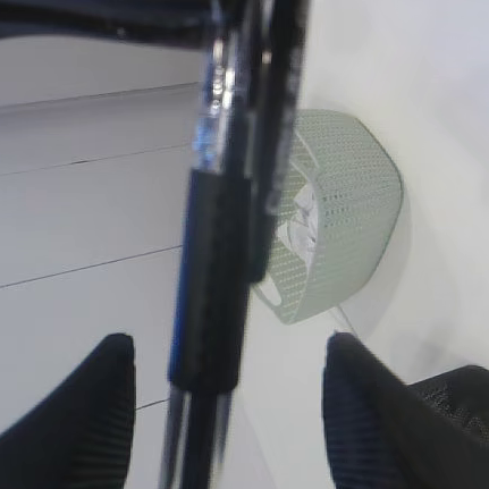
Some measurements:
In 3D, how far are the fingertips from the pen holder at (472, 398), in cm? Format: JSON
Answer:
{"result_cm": 37.4}
